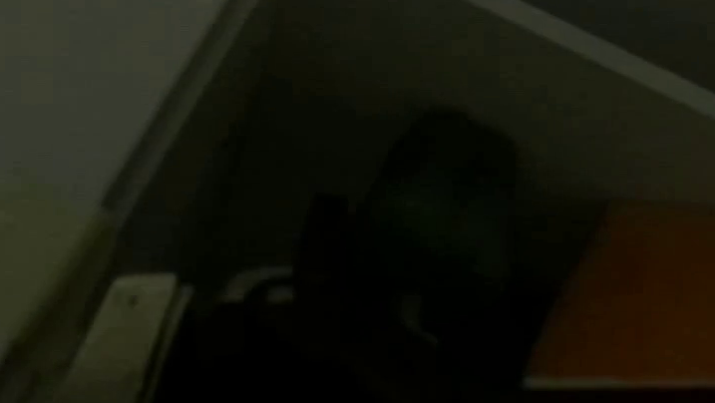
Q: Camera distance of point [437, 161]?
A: Roughly 21.1 centimetres
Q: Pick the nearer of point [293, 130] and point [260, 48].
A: Point [260, 48]
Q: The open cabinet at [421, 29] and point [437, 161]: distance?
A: Roughly 3.8 centimetres
